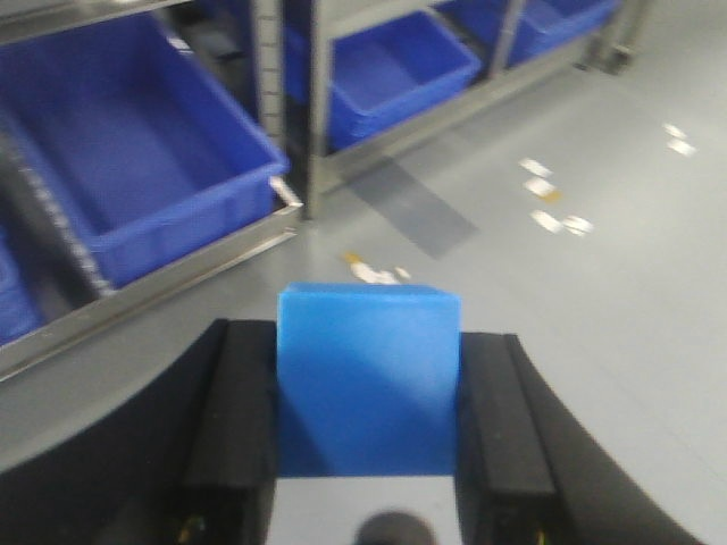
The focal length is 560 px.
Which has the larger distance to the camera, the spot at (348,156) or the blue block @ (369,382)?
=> That would be the spot at (348,156).
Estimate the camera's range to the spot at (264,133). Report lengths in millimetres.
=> Roughly 1088 millimetres.
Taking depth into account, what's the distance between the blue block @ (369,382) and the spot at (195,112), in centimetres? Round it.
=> 128 centimetres or so.
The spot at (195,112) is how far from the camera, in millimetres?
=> Depth: 1299 millimetres.
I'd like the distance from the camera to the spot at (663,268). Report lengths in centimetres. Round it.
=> The camera is 144 centimetres from the spot at (663,268).
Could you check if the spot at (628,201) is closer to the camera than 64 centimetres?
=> no
